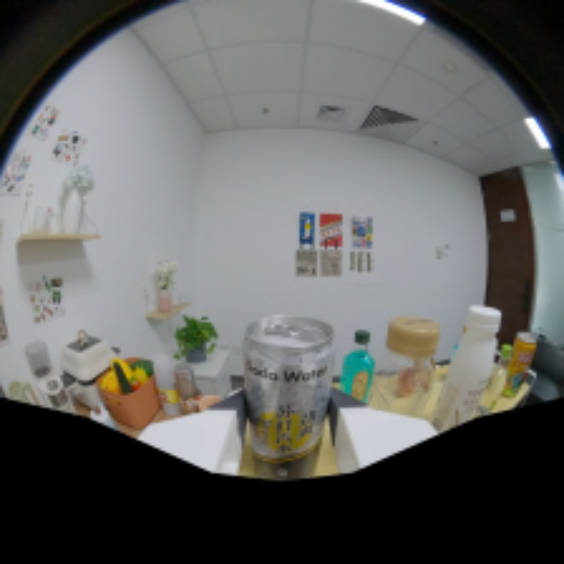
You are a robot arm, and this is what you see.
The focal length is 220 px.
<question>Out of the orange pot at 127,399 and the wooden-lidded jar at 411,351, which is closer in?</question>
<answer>The wooden-lidded jar.</answer>
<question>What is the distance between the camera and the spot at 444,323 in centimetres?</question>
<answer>200.7 cm.</answer>
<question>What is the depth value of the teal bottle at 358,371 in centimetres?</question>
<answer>22.6 cm.</answer>
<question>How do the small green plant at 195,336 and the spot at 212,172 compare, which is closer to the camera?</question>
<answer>The small green plant at 195,336.</answer>
